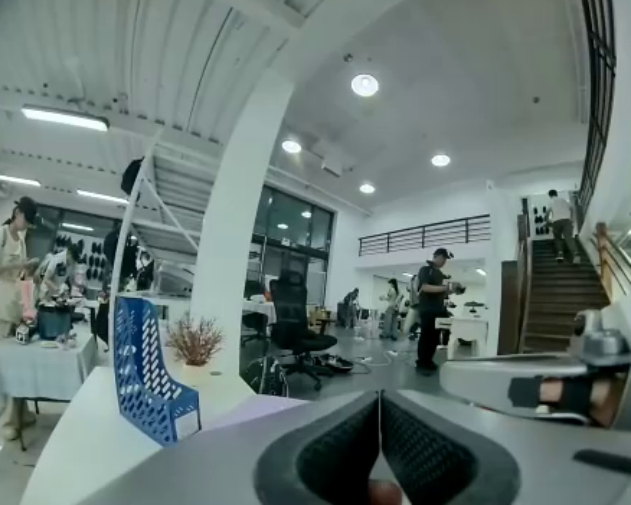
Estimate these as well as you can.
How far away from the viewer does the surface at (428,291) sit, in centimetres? 256.8 centimetres.
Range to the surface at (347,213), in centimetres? 835.6 centimetres.
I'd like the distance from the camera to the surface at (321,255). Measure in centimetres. 805.2 centimetres.
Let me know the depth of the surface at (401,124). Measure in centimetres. 516.1 centimetres.
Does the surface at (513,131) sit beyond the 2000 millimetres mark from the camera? Yes.
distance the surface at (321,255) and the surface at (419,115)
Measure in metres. 5.437 metres.
